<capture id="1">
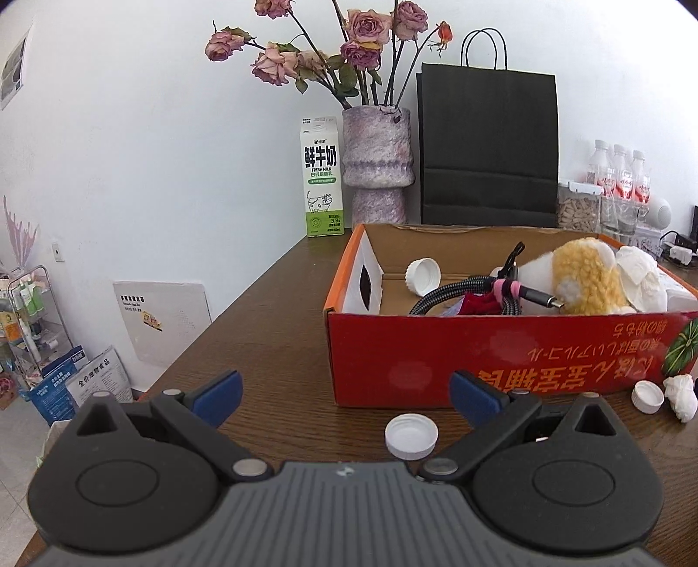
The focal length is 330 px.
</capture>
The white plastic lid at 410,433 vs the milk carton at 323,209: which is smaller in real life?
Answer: the white plastic lid
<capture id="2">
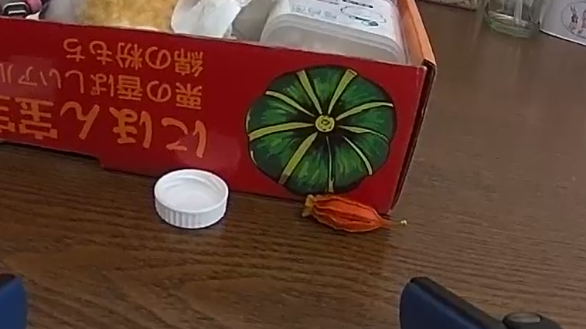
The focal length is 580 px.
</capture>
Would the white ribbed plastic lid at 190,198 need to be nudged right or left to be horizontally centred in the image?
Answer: right
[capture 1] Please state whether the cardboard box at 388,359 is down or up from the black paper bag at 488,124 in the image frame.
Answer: down
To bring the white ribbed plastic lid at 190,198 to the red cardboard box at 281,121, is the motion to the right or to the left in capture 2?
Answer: right
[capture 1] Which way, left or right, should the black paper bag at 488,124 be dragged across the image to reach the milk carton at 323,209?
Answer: left
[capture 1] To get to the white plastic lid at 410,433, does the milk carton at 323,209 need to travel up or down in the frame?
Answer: down
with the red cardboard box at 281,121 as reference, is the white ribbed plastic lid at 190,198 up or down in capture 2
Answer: down
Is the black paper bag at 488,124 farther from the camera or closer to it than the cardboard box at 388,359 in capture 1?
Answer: farther
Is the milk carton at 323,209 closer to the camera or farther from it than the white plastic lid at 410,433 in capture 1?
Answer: farther
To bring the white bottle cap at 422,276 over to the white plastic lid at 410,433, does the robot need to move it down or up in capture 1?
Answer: down
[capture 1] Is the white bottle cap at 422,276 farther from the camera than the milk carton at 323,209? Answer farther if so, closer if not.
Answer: closer
